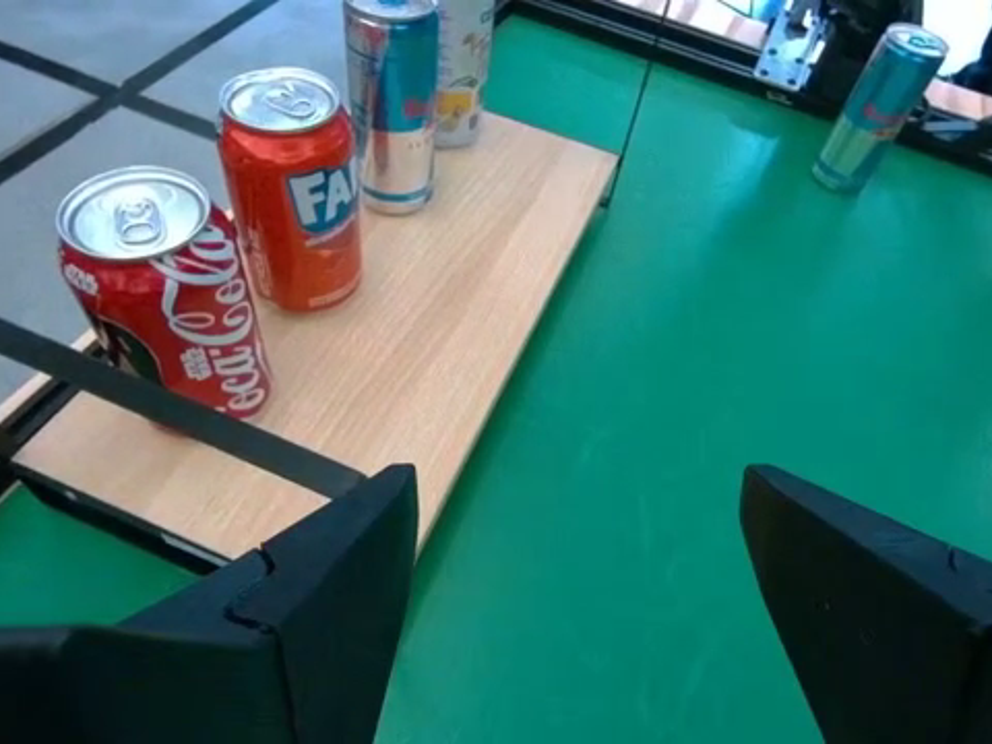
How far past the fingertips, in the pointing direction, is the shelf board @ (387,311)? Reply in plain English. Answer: Along the gripper's pointing direction, the shelf board @ (387,311) lies ahead of the fingertips by 30.4 cm.
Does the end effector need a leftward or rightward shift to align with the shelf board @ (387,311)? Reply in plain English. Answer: For alignment with the shelf board @ (387,311), the direction of travel is left.
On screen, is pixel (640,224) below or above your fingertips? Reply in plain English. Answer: In the photo, pixel (640,224) is above the fingertips.
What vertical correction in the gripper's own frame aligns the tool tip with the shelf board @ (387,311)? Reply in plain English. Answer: The TCP, moving up or down in the gripper's own frame to center on the shelf board @ (387,311), needs to go 4.6 cm down.
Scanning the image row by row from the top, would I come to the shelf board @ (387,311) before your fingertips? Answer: Yes.
